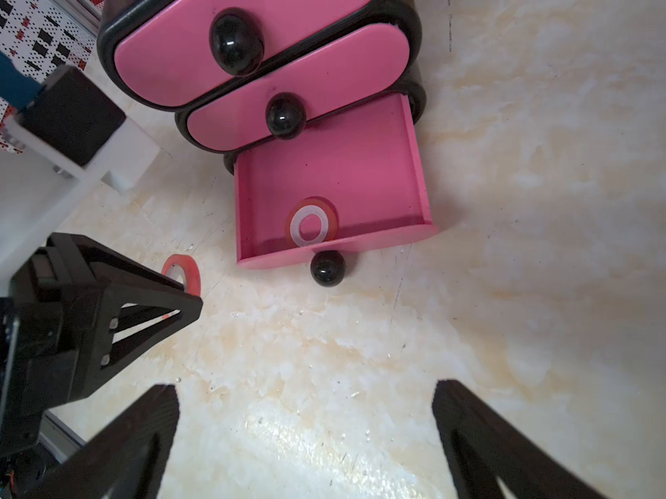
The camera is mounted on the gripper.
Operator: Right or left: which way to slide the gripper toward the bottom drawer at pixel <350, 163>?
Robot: Right.
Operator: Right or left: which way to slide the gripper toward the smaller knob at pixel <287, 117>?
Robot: Left.
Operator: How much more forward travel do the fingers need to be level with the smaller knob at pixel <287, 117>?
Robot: 16.6 centimetres.
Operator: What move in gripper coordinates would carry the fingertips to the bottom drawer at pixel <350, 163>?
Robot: 4.7 centimetres right, 3.2 centimetres up and 22.1 centimetres forward.
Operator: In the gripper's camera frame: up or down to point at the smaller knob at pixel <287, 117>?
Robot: Up.
